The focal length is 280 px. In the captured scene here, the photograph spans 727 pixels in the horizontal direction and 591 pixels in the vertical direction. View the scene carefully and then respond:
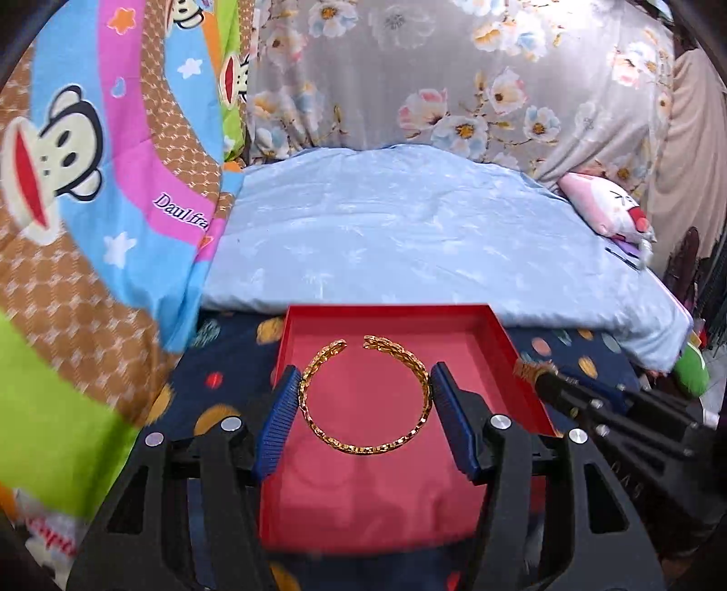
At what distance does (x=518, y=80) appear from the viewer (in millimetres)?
660

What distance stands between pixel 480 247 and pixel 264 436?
0.492 meters

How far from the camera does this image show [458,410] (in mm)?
82

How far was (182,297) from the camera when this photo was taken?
0.305 meters

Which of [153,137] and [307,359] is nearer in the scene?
[307,359]

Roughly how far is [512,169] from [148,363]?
125.3 cm

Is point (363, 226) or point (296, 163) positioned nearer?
point (363, 226)

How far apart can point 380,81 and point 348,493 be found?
1.059m

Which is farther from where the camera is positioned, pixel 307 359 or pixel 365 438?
pixel 307 359

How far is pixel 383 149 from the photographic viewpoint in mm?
941

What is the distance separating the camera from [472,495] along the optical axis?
7.34 inches

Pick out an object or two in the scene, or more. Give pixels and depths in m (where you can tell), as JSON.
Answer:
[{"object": "gold open bangle", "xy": [364, 400]}, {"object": "floral curtain", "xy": [455, 68], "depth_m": 0.681}, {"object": "pale blue quilt", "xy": [409, 237], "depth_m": 0.475}, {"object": "pink plush toy", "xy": [609, 209]}, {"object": "cartoon monkey blanket", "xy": [91, 182]}, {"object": "red tray", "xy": [509, 346], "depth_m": 0.274}]

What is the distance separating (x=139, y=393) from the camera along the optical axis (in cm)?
21.7

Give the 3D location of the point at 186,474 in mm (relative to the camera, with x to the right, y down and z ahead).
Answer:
(-51, 51, 56)

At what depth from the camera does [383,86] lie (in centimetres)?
76.4

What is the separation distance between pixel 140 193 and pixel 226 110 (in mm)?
475

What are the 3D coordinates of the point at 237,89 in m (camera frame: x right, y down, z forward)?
(-0.382, -0.623, 0.609)

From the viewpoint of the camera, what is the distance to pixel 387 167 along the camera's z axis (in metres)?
0.847
